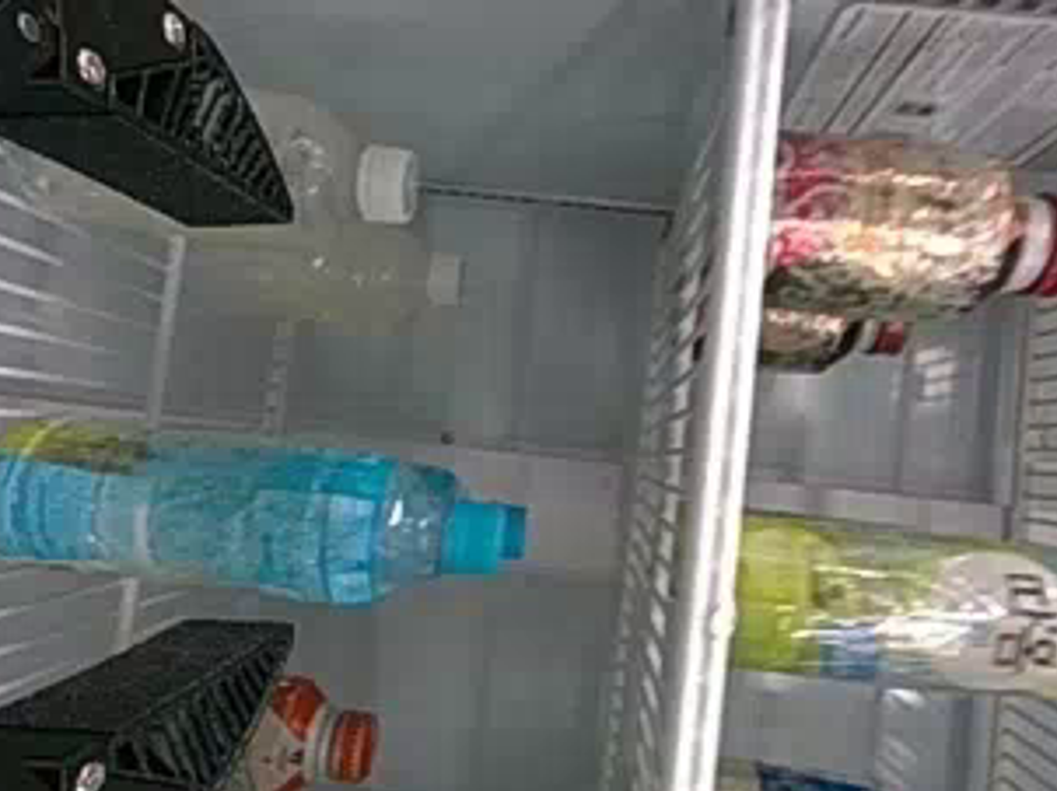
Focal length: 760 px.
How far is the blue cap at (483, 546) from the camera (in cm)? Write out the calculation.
Physical span ≈ 2.7 cm
Edges: (483, 505), (483, 572)
Span in the image = 572 - 505 = 67 px
Depth = focal length × physical span / span in the image = 760 × 2.7 / 67 = 30.6 cm
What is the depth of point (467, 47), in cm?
35.9
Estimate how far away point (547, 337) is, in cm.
59.2
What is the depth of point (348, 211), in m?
0.311
